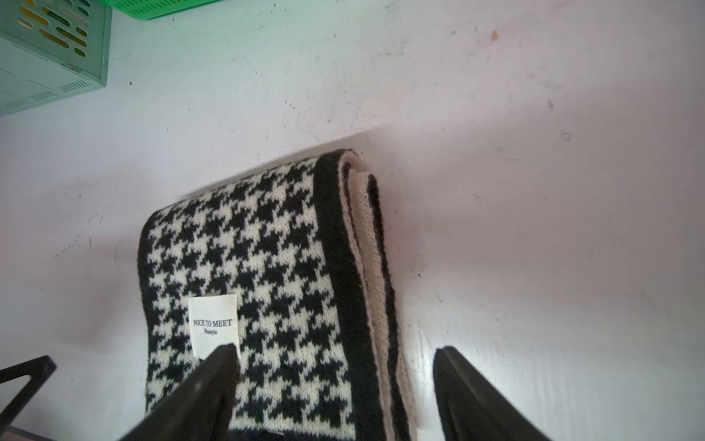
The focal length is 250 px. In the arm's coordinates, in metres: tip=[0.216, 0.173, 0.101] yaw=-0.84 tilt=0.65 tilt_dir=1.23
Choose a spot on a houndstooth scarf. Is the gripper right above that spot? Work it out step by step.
Houndstooth scarf: pixel (277, 239)
Where the gripper would land: (373, 323)
Error right in the image ≈ -0.062 m
Error up in the image ≈ 0.045 m
Image right, in the arm's axes = (cos(yaw), sin(yaw)) = (cos(-0.84), sin(-0.84)) = (0.667, -0.745)
Image up, in the arm's axes = (-sin(yaw), cos(yaw)) = (0.745, 0.667)
Move = error right × image right + error up × image up = -0.062 × (0.667, -0.745) + 0.045 × (0.745, 0.667) = (-0.008, 0.076) m
Goal = tip + move = (0.216, 0.173) + (-0.008, 0.076) = (0.208, 0.249) m
Distance to move = √((-0.008)² + 0.076²) = 0.076 m
Lined up (within 0.02 m)? 0.076 ≥ 0.02, so no
